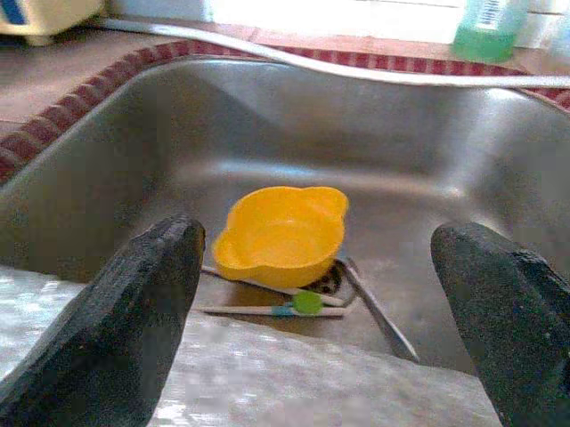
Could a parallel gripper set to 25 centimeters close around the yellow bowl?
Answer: Yes
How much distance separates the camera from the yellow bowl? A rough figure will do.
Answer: Along the camera's viewing axis, the yellow bowl is 35 centimeters out.
